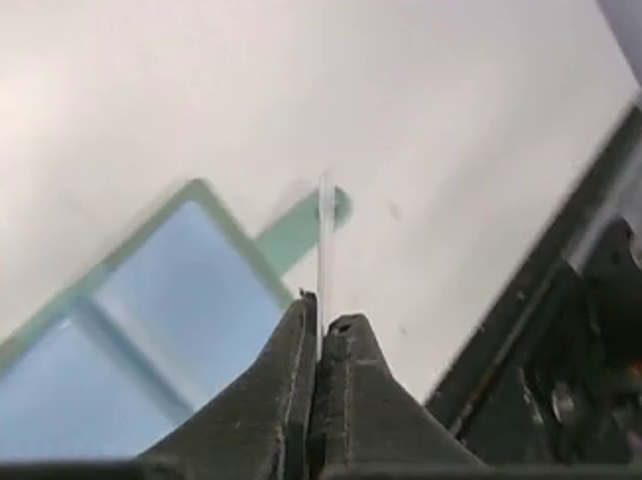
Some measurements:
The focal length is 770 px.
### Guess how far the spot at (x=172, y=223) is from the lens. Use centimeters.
approx. 32.7 centimeters

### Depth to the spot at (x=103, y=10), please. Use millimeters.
approx. 335 millimeters

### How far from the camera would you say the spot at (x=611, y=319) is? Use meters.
approx. 0.503 meters

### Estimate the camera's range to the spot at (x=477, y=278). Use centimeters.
approx. 46.0 centimeters

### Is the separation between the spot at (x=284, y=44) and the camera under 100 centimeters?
yes

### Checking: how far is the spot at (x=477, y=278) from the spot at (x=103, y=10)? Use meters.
approx. 0.256 meters

